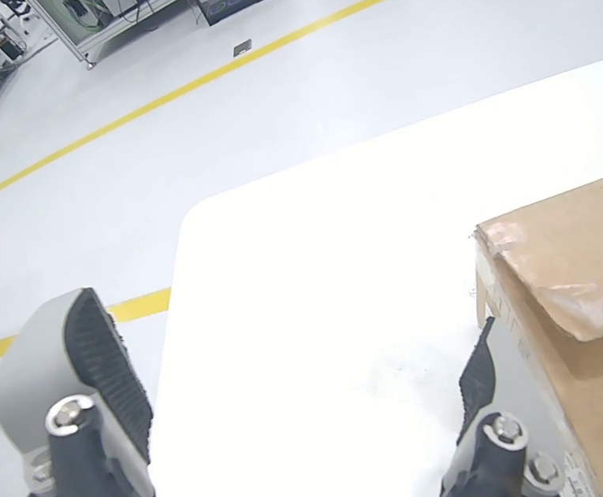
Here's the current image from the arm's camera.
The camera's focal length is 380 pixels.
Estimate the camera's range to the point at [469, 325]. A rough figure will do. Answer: 37 cm.
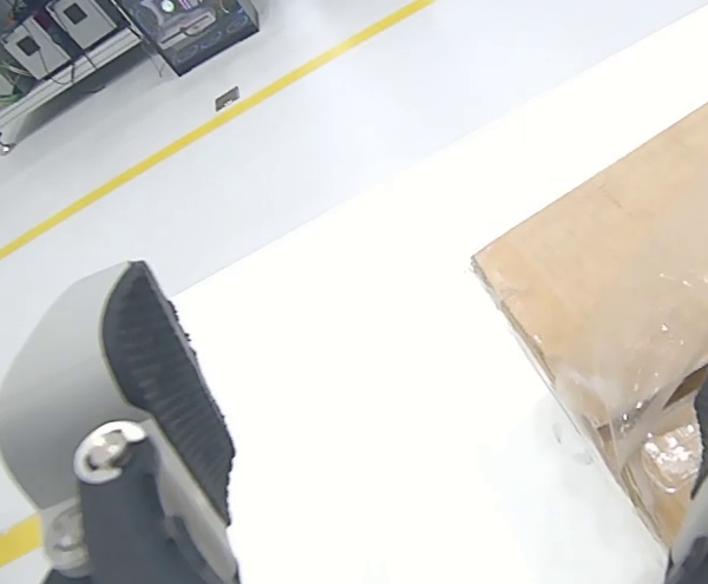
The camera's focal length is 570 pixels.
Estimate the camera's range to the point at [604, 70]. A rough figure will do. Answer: 54 cm.
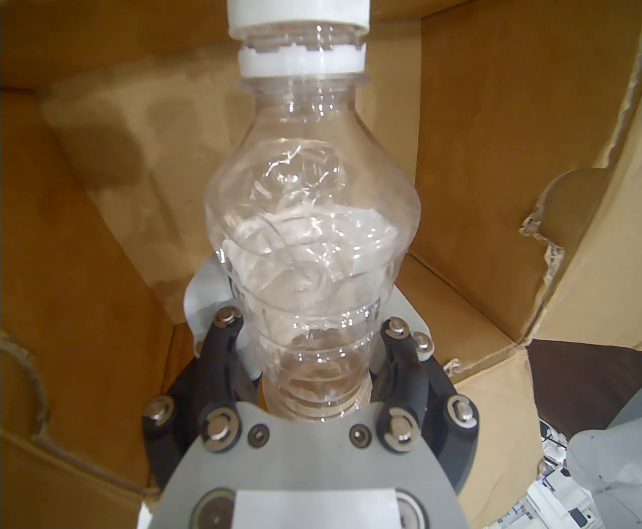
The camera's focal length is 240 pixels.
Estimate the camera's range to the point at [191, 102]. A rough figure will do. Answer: 16 cm.
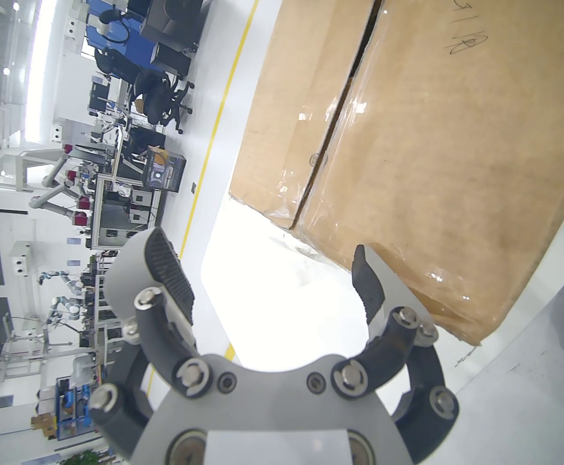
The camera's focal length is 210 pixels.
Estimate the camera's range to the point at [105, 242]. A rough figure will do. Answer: 306 cm.
